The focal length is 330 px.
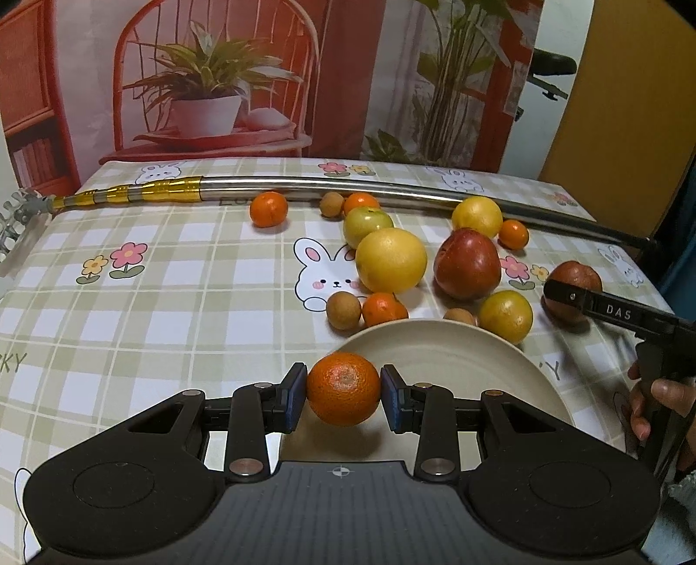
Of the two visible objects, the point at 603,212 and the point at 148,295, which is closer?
the point at 148,295

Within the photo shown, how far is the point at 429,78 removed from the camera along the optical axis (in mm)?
570

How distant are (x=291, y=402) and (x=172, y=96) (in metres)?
0.648

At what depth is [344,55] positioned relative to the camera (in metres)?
0.510

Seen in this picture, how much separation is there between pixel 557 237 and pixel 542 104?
0.781 metres

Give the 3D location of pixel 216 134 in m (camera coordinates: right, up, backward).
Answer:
(-0.258, 0.324, -0.573)

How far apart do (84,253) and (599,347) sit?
0.561m

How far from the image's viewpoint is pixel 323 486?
0.054 metres

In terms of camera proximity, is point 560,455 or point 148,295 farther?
point 148,295

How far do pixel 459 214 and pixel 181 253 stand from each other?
29.0cm

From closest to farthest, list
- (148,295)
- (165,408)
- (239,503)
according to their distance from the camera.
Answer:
(239,503), (165,408), (148,295)

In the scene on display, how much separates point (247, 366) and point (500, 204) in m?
0.366

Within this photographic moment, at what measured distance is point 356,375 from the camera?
0.449 feet

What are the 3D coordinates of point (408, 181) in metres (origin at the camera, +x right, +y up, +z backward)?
(0.098, 0.164, -0.451)

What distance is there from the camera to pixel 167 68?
43.8cm

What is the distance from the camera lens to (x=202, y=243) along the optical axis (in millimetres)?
297

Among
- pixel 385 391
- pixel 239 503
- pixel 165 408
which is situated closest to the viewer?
pixel 239 503

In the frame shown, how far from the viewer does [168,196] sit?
1.091ft

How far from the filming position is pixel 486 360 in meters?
0.221

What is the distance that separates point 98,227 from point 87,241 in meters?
0.028

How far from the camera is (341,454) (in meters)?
0.171

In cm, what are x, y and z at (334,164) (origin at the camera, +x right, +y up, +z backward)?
(-1.2, 19.2, -46.1)

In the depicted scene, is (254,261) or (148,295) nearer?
(148,295)
